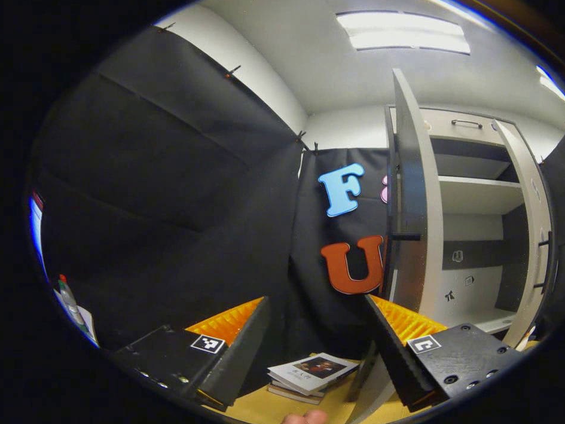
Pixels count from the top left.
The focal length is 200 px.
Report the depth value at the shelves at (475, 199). 33.5 cm
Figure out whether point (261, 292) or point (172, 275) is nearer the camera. point (172, 275)
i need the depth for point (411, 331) 7.1 cm
